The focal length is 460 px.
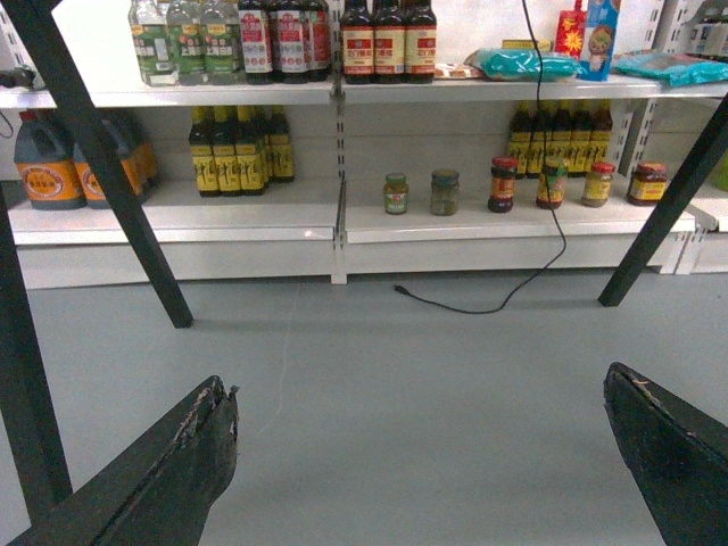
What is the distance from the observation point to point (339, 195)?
4.322 feet

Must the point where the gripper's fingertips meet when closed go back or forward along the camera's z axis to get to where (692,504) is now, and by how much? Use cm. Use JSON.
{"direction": "back", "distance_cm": 2.3}

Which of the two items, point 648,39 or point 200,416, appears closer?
point 200,416

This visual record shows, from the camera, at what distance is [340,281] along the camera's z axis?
1222 millimetres

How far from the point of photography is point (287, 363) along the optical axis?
961 mm

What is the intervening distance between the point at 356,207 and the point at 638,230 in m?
0.727

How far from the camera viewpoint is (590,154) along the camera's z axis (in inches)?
55.15

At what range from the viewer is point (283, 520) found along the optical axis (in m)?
0.669

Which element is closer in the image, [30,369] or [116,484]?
[116,484]

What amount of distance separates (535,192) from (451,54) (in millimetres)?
463

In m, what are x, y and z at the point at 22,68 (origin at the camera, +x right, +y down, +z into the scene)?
(-0.789, -0.477, 1.038)

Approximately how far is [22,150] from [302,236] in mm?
750

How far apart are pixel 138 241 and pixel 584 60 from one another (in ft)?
3.516

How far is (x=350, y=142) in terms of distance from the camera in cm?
140.7

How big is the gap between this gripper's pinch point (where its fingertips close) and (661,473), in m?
0.050

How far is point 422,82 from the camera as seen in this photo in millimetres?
1048

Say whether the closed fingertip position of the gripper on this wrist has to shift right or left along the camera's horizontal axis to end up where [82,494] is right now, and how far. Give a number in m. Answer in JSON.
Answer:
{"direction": "left", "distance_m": 0.052}

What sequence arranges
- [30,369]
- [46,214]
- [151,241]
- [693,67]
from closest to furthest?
[30,369]
[151,241]
[693,67]
[46,214]

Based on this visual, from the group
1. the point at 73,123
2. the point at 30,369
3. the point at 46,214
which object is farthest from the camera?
the point at 46,214

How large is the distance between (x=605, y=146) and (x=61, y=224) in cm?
154.1

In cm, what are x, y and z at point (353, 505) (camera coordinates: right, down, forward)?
(-2.8, 34.2, 68.9)

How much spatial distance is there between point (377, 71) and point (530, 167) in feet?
2.030

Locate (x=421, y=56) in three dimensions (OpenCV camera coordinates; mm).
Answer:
(110, -496, 1012)

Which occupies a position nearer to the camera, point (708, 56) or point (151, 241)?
point (151, 241)

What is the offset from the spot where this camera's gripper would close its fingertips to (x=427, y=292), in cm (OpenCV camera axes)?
(13.4, 1.1, 109.1)

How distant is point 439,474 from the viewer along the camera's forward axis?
0.735 meters

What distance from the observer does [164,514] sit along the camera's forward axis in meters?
0.075
